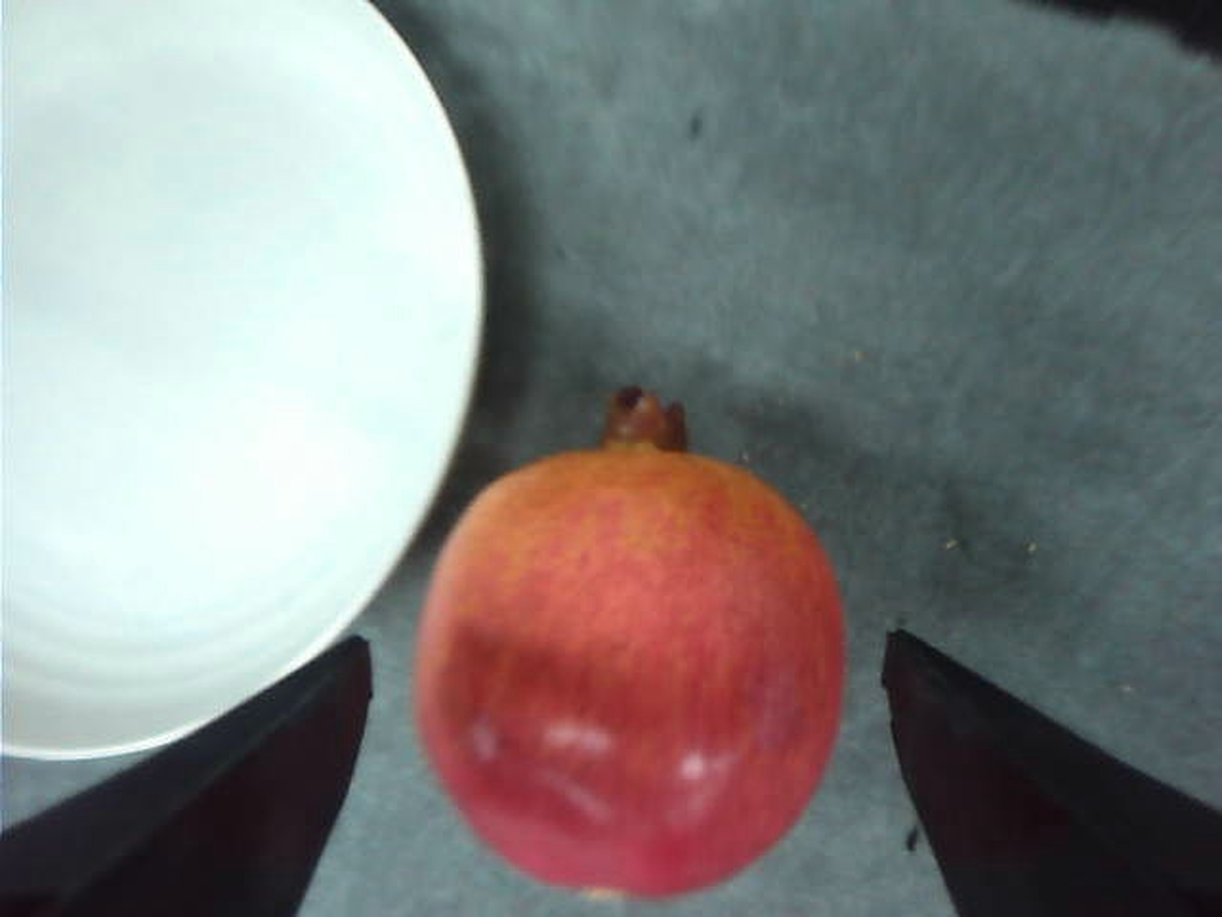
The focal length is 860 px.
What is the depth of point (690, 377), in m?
0.198
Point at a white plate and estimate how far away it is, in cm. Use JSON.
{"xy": [243, 239], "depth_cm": 22.1}
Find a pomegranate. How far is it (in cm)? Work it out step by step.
Location: (631, 650)
Edge pixels: (471, 507), (790, 825)
Span in pixels = sqrt((790 - 471)^2 + (825 - 507)^2) = 450 px
Physical span: about 7.2 cm
Depth = focal length * physical span / span in pixels = 860 * 7.2 / 450 = 13.8 cm
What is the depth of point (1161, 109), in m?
0.183
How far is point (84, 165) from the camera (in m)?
0.230
